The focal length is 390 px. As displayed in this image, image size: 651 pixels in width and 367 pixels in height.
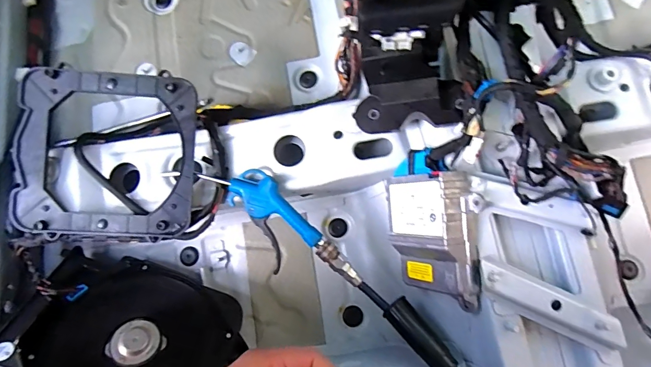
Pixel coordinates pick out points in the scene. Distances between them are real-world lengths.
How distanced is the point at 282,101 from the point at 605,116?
0.461m

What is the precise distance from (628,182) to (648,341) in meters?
0.267

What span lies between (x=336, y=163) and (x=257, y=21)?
12.38 inches

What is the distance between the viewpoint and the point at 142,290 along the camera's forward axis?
20.69 inches

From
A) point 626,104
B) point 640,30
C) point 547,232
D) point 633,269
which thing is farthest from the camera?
point 640,30

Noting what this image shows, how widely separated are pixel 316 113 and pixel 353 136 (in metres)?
0.061

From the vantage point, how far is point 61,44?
2.221 feet

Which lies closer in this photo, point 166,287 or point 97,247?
point 166,287

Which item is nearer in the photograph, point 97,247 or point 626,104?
point 626,104

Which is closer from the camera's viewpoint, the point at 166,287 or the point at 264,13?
the point at 166,287

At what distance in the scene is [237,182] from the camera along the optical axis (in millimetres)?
511

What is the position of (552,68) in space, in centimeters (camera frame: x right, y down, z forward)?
(22.3, -11.3, 38.8)

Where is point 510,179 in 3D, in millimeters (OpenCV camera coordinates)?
(211, -5, 451)

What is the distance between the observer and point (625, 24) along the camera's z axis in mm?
667

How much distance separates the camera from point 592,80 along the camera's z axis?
518 mm

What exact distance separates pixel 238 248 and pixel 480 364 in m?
0.365

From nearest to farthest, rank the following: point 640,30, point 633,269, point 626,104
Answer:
point 626,104 → point 633,269 → point 640,30

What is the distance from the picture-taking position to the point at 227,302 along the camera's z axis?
21.43 inches

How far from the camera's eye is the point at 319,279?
59.8cm

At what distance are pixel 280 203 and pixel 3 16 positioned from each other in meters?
0.530

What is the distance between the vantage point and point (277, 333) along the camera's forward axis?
58.8 centimetres

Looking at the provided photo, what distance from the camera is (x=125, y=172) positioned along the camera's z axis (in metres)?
0.548

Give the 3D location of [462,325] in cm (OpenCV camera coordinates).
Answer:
(16.6, 17.2, 47.8)
